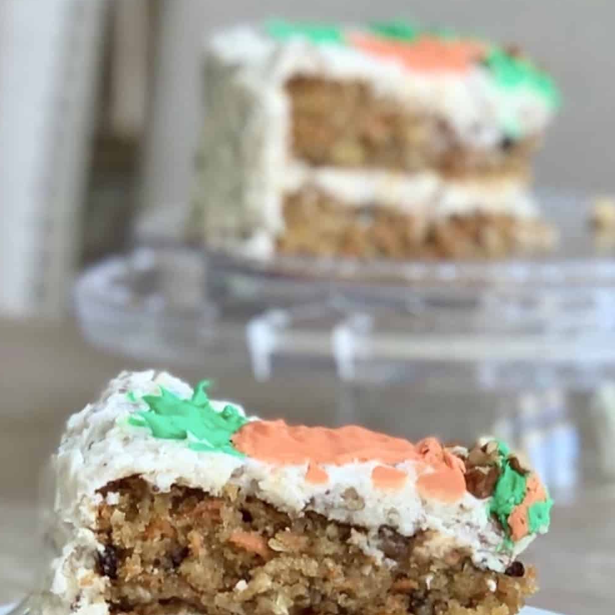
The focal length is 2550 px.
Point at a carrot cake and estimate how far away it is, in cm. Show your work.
Position in the image: (272, 576)
Opposite edges: (47, 576), (533, 580)
Apparent size = sqrt((533 - 47)**2 + (580 - 576)**2) = 486 px
Actual size ~ 11.4 cm
Depth = focal length * actual size / apparent size = 2550 * 11.4 / 486 = 59.8 cm
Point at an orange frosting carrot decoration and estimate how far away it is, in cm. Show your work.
Position in the image: (351, 452)
Opposite edges: (234, 434), (463, 474)
Apparent size = sqrt((463 - 234)**2 + (474 - 434)**2) = 232 px
Actual size ~ 5.4 cm
Depth = focal length * actual size / apparent size = 2550 * 5.4 / 232 = 59.4 cm
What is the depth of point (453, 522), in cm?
59.2
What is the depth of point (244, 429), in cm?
60.4
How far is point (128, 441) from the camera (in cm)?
59.5
